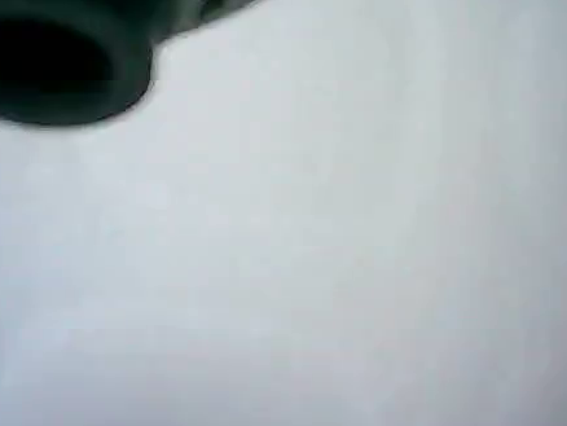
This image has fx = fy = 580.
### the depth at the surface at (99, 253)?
22.2 centimetres

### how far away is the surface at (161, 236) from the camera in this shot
21.8 centimetres

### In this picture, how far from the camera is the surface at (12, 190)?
21.8 centimetres

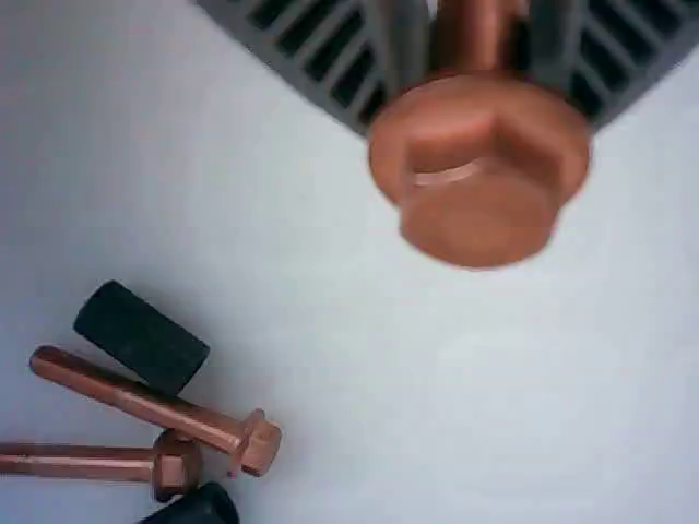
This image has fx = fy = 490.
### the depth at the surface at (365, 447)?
29.4 centimetres

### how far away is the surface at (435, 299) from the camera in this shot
30.5 centimetres

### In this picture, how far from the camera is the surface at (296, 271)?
30.7 centimetres

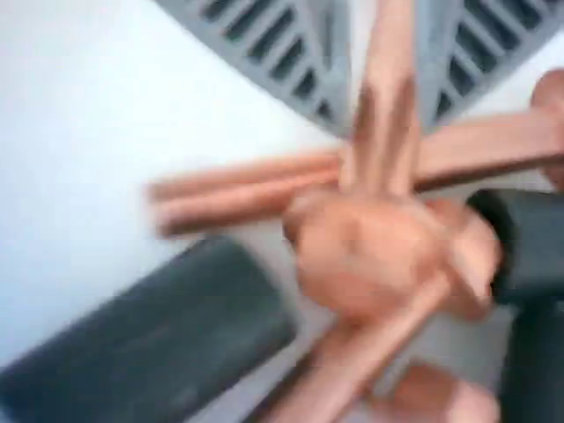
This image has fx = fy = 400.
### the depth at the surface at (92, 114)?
15.7 centimetres

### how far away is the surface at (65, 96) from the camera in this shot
15.8 centimetres

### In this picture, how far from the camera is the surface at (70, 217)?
16.7 centimetres

